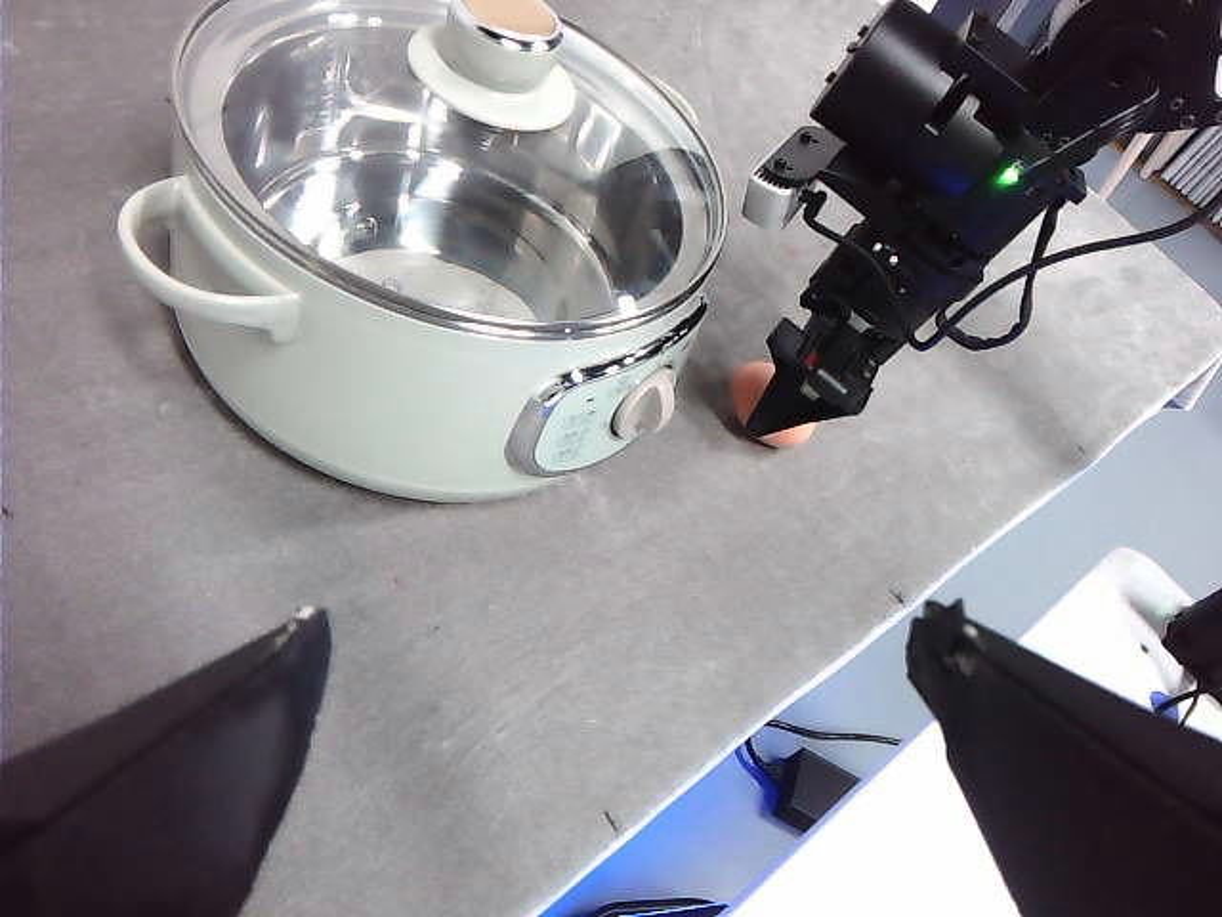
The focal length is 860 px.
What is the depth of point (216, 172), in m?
0.312
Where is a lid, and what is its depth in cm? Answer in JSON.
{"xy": [461, 161], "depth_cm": 48.1}
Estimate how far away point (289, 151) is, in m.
0.413
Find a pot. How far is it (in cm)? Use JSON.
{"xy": [443, 218], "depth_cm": 49.9}
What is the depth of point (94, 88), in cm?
51.3
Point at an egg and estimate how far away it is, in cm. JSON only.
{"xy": [753, 377], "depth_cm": 52.0}
